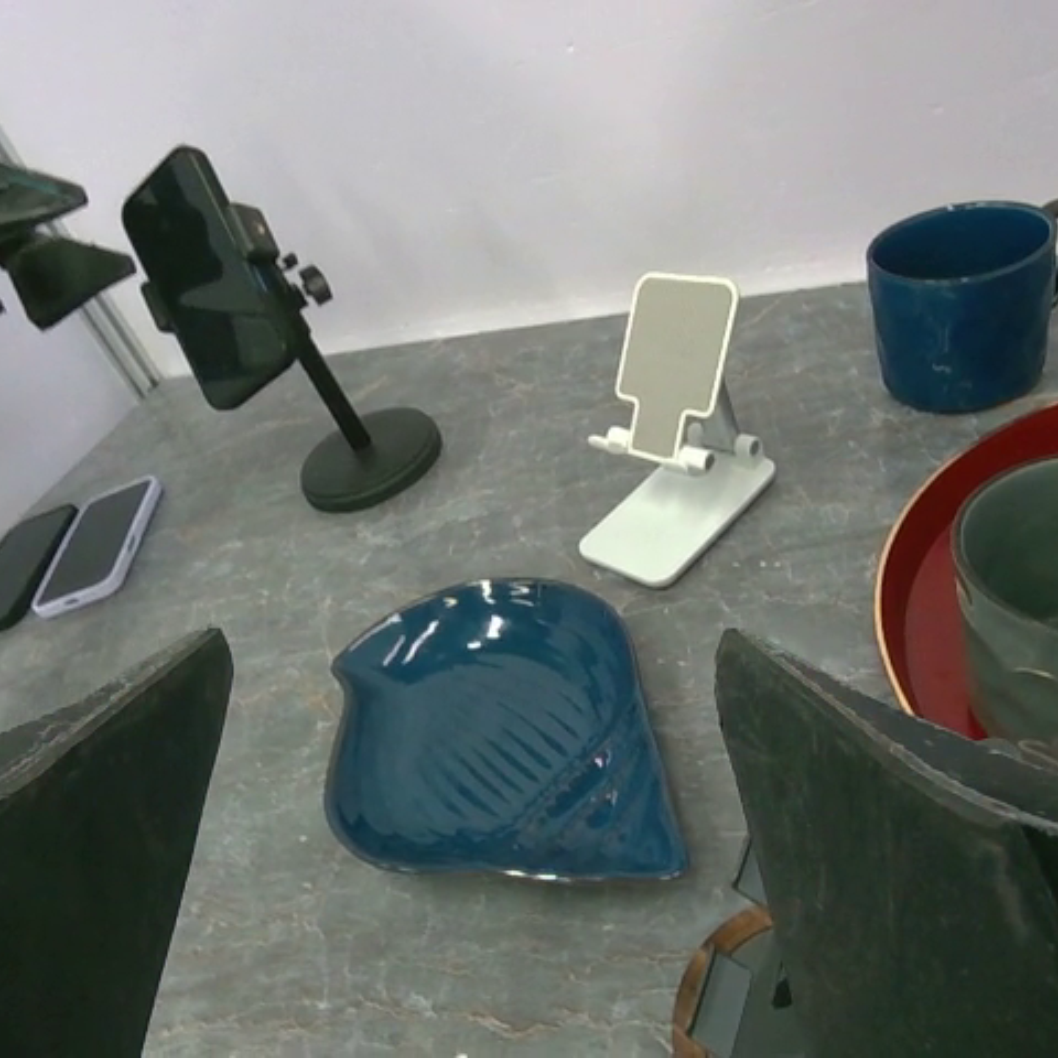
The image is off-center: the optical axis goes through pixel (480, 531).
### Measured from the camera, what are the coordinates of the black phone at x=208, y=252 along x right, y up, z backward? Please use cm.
[-16.2, 16.6, -51.1]

